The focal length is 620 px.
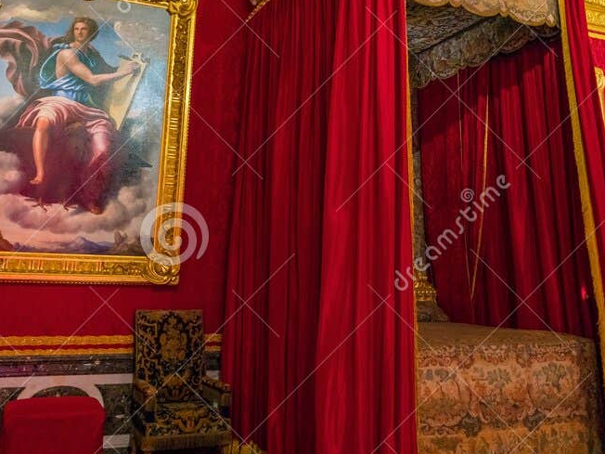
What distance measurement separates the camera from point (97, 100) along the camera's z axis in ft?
17.6

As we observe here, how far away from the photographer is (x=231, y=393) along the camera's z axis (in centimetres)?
511

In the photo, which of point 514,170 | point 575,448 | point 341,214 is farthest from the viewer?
point 514,170

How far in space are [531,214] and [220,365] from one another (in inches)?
116

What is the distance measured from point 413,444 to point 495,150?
2849 mm

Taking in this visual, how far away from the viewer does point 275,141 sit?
469cm

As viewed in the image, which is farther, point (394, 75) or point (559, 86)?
point (559, 86)

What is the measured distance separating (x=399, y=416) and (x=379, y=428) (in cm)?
13

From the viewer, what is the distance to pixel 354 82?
382 cm

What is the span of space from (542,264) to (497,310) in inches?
28.4

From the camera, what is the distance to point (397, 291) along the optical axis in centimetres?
372

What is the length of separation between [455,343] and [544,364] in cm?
63

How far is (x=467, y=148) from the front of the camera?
5893 mm

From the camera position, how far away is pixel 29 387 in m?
5.17

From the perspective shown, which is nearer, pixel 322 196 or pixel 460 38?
pixel 322 196

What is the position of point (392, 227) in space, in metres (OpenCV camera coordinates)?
(0.54, -0.02, 3.73)

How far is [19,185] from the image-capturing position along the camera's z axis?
5.11 metres

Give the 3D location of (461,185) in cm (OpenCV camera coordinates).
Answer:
(154, -43, 600)

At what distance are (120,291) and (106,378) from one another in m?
0.68

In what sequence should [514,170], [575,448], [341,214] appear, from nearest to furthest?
[341,214] → [575,448] → [514,170]

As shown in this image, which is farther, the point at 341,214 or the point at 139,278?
the point at 139,278

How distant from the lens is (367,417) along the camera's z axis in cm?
368

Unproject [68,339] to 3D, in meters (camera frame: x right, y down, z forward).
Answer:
(-1.87, 0.85, 5.26)
